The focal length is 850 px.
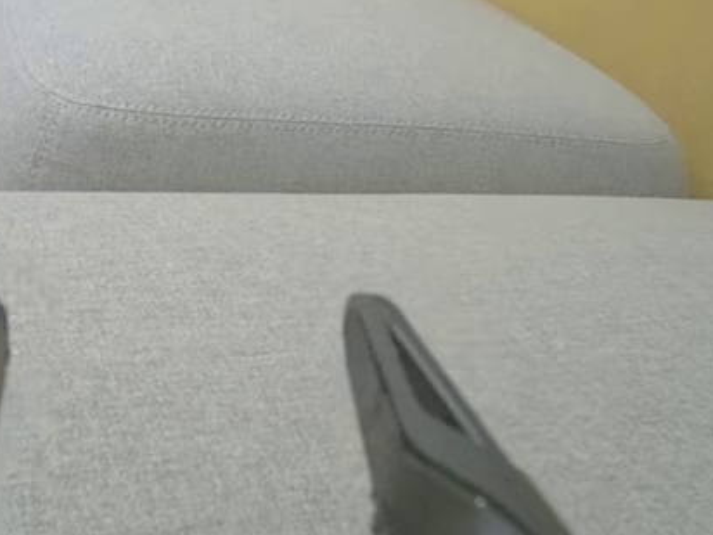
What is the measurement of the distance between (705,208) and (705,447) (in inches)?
9.63

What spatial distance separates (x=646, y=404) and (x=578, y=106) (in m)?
0.470

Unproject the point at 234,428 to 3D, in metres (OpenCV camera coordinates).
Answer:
(-0.032, 0.042, 0.222)

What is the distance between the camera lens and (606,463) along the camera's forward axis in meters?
0.251

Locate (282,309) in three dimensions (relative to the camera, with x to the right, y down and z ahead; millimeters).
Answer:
(-24, 14, 282)

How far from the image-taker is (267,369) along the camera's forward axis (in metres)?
0.248

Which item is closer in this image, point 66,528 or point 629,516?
point 66,528

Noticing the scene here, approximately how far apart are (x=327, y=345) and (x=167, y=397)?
0.060 m

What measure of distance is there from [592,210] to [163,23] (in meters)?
0.340

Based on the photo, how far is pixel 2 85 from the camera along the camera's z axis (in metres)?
0.568

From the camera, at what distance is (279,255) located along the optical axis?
0.319m

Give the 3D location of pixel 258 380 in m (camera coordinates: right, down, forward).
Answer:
(-0.028, 0.032, 0.242)

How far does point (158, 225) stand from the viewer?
1.063 ft

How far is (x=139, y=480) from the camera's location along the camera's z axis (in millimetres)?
197

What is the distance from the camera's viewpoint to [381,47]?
673mm

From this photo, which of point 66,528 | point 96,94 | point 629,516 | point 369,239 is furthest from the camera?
point 96,94

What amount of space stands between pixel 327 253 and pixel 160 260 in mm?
67

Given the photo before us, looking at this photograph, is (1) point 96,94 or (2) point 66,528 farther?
(1) point 96,94

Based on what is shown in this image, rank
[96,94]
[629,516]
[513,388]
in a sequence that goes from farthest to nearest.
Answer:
[96,94] > [513,388] > [629,516]

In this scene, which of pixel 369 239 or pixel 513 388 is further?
pixel 369 239

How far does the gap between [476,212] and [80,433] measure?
241 millimetres

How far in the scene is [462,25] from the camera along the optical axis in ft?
2.595

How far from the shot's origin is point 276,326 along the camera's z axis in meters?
0.271
